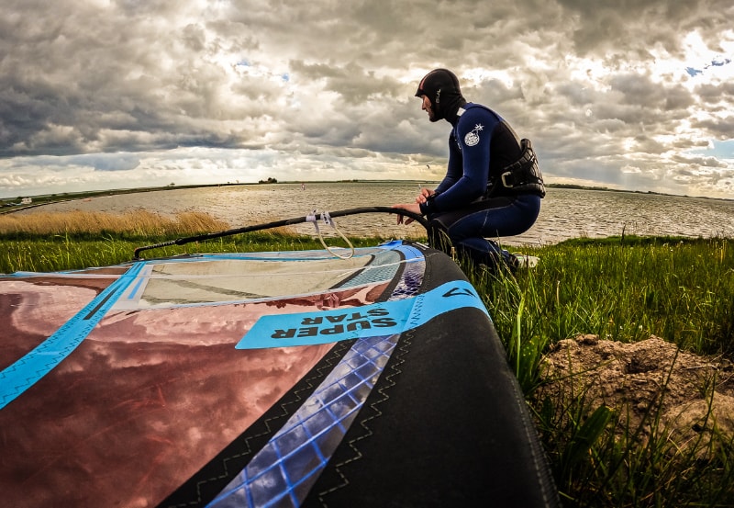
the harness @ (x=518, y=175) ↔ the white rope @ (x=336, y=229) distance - 0.89m
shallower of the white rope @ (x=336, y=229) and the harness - The white rope
